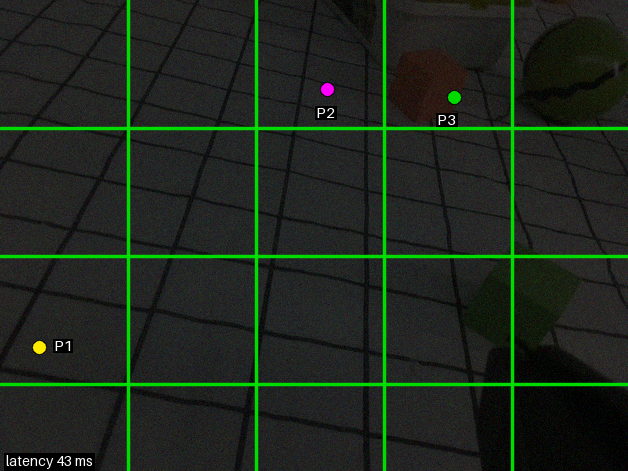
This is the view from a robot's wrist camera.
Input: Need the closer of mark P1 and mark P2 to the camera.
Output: mark P1
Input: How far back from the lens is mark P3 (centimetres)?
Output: 43.1
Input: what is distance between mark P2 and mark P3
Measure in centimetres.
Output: 9.1
